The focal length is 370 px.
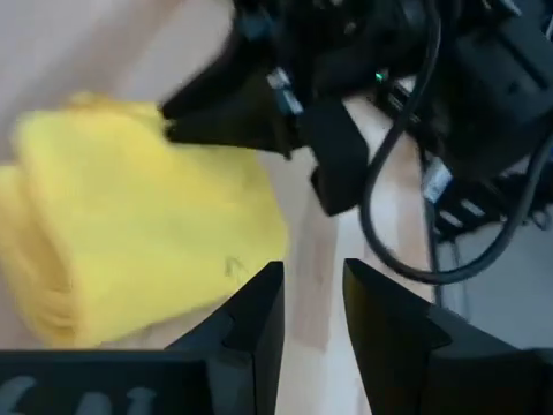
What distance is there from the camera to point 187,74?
33.0cm

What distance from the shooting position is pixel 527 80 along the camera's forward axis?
18.0cm

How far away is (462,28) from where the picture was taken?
201mm

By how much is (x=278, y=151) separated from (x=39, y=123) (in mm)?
135

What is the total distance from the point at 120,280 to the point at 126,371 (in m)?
0.16

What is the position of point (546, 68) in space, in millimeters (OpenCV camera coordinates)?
(131, -67, 179)

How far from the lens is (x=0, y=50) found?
235 mm

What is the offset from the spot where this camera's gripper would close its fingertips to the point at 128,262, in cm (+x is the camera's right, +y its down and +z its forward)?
(-8.3, 0.7, 7.4)

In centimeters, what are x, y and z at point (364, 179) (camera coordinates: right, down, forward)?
(4.5, -1.4, 19.1)

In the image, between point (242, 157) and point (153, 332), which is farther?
point (242, 157)

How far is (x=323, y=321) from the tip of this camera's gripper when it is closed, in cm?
19.7

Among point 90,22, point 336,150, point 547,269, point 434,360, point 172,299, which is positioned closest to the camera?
point 434,360

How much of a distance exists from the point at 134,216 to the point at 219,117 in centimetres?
7.6

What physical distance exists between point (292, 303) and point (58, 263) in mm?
162

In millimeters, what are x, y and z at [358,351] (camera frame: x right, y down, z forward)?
(20, 35, 91)

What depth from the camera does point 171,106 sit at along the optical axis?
241mm

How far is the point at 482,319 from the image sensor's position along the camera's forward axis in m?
2.08

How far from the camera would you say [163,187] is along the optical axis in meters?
0.22

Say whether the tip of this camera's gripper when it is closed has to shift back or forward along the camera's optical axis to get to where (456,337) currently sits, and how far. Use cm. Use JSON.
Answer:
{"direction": "back", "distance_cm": 4.8}

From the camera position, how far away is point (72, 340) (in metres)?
0.17

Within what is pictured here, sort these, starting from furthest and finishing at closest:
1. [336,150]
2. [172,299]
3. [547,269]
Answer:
[547,269] → [172,299] → [336,150]

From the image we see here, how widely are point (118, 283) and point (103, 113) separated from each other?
4.15 inches

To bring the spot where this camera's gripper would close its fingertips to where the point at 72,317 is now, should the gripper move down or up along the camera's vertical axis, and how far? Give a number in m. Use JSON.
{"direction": "down", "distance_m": 0.031}

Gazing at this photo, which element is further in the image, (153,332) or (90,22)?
(90,22)

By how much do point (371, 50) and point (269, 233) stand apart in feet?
0.43

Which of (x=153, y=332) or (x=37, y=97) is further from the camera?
(x=37, y=97)

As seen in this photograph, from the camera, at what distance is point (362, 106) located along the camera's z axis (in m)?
0.51
